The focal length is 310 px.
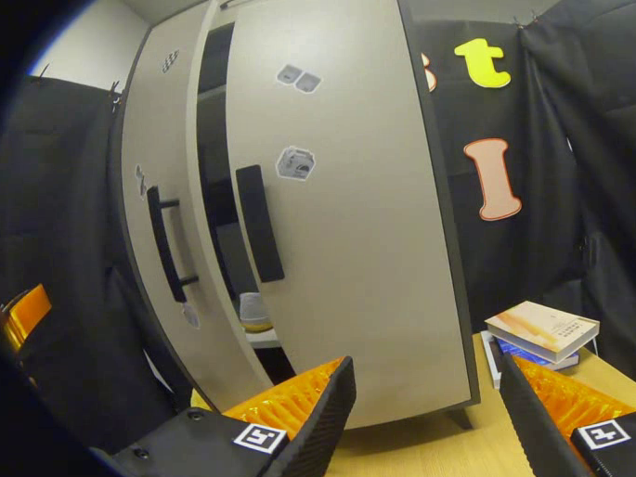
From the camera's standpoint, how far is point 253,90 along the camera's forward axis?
0.319 meters

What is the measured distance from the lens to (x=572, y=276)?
2.431 ft

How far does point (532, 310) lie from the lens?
0.627 meters

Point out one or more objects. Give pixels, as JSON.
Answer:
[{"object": "small pale cup", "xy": [256, 311]}]

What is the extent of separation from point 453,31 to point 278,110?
1018mm

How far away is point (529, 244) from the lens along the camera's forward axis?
82.1 cm

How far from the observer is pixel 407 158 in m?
0.332

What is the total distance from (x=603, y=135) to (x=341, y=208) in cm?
85.2

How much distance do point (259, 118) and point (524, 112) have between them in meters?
0.971

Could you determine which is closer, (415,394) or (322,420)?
(322,420)

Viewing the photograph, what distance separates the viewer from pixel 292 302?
347 mm

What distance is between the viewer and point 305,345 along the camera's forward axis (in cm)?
35.5

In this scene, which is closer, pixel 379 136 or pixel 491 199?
pixel 379 136

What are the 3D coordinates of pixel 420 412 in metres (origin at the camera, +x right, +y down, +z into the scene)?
(0.134, 0.321, 0.380)

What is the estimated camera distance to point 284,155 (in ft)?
1.076

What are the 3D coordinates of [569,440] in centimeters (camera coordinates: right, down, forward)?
(6.6, 7.4, 4.4)

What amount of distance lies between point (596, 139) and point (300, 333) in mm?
984
